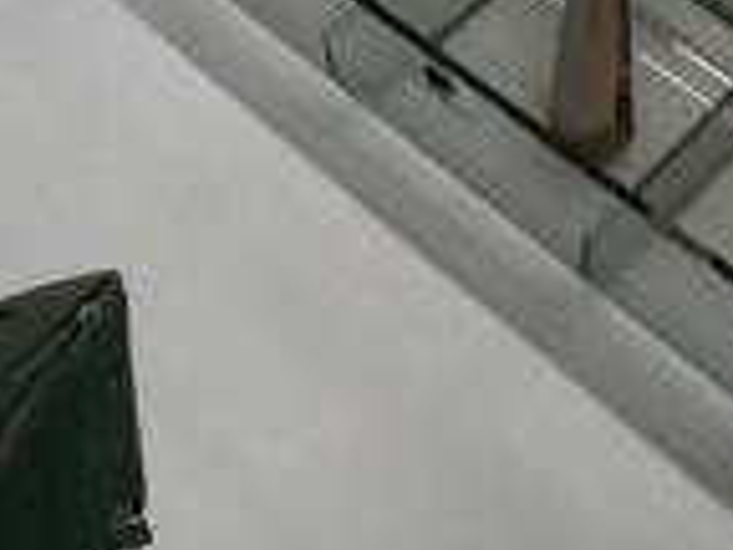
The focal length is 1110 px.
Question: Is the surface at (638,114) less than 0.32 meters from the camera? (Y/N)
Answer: Y.

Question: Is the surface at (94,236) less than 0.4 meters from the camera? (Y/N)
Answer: Y.

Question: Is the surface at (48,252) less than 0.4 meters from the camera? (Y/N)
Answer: Y.

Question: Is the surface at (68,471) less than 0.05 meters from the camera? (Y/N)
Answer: N.

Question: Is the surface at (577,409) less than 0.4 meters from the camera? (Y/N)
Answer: Y.

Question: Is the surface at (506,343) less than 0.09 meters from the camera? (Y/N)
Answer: N.

